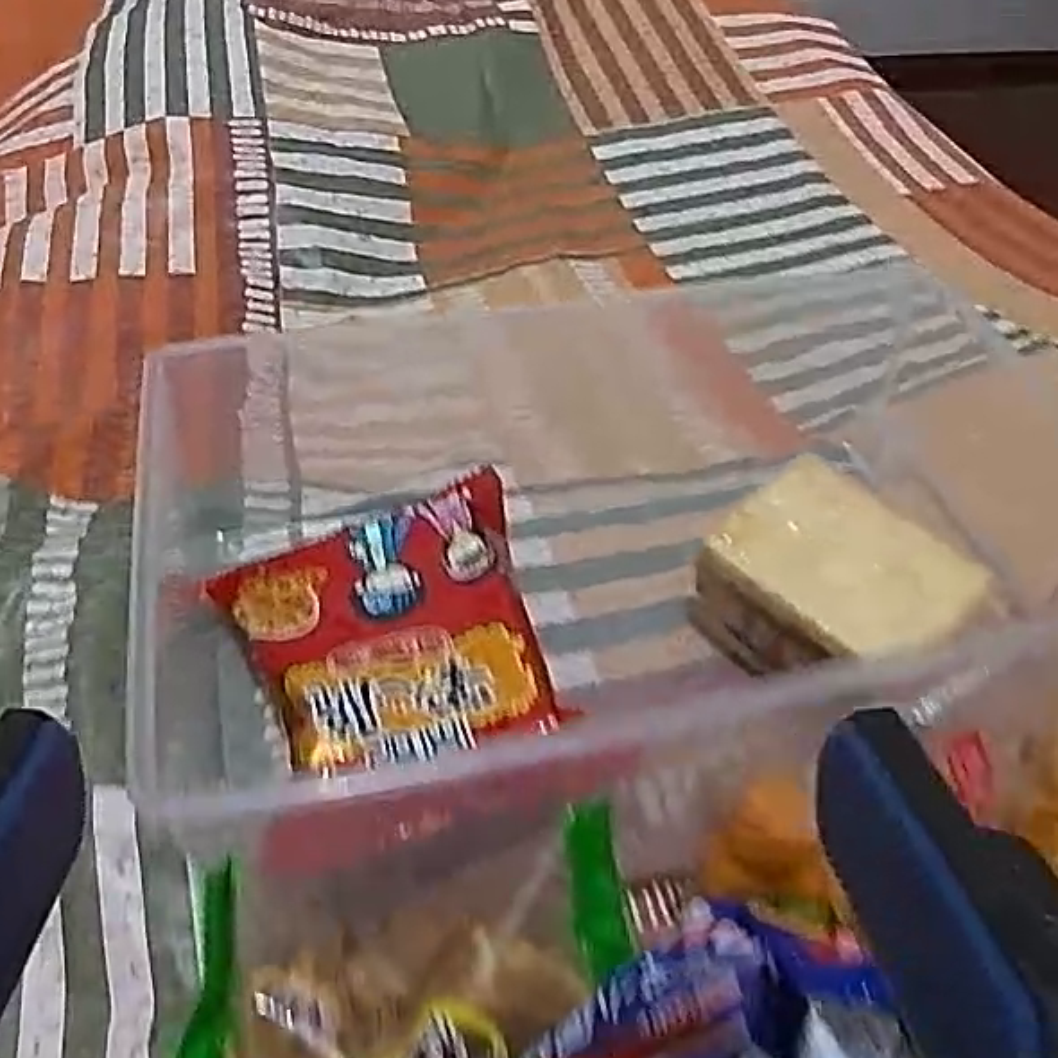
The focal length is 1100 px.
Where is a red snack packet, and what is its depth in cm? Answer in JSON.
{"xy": [386, 635], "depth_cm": 28.3}
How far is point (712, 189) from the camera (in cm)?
59.5
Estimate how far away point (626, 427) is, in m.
0.365
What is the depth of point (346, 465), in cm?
35.4
